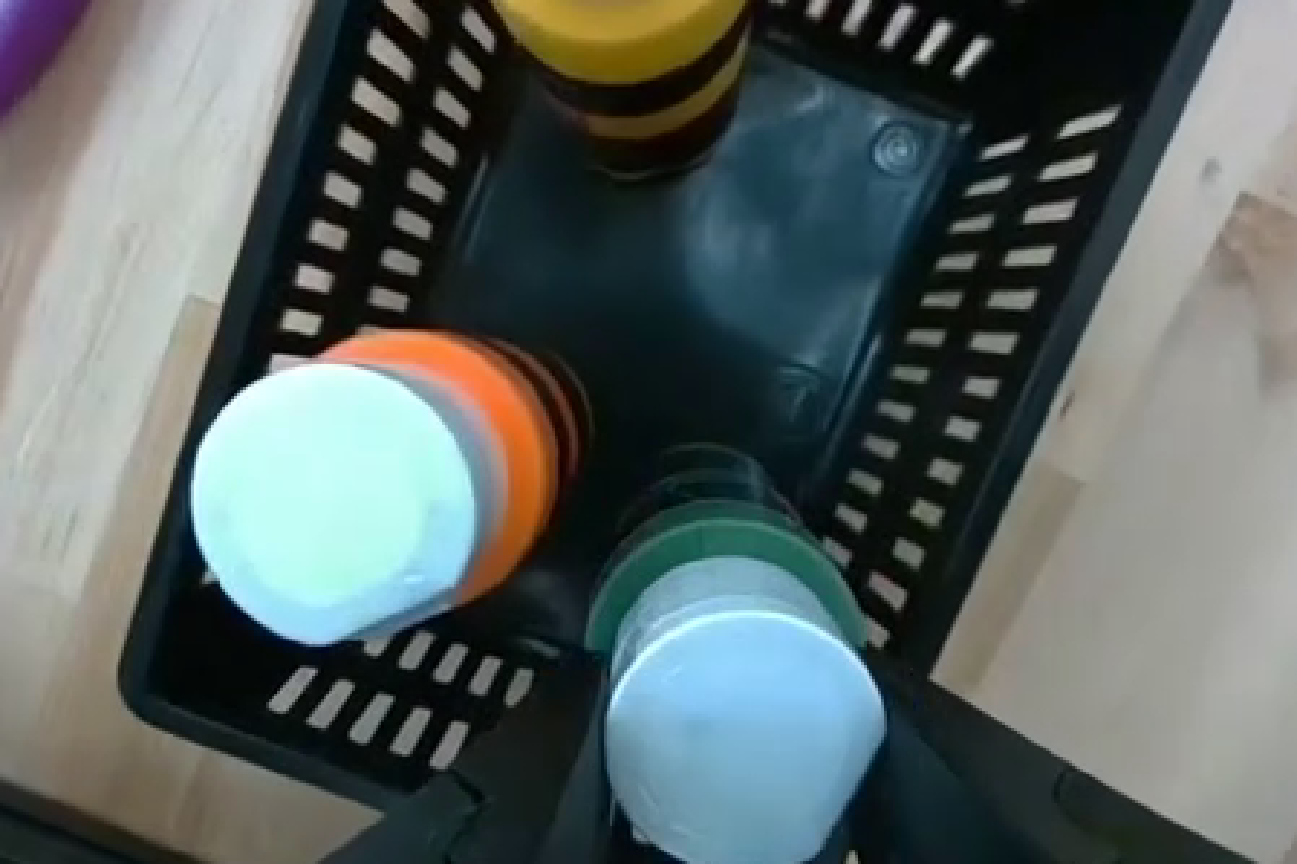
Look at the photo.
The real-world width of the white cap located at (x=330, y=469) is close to 2.5 centimetres.
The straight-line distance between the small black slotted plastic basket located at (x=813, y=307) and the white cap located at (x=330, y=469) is 11.8 centimetres.
